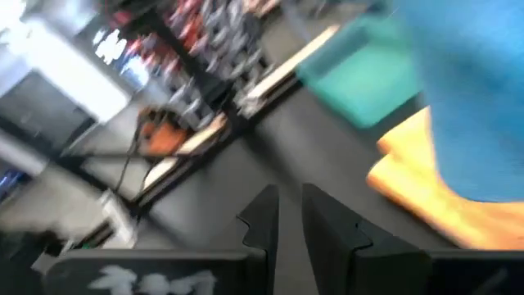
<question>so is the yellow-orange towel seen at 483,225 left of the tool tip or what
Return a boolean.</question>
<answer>false</answer>
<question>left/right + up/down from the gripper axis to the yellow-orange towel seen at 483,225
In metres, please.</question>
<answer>0.191 m right; 0.095 m down</answer>
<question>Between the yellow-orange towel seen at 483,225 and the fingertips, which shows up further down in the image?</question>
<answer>the yellow-orange towel seen at 483,225</answer>
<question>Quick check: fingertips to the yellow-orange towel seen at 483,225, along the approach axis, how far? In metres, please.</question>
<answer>~0.105 m</answer>
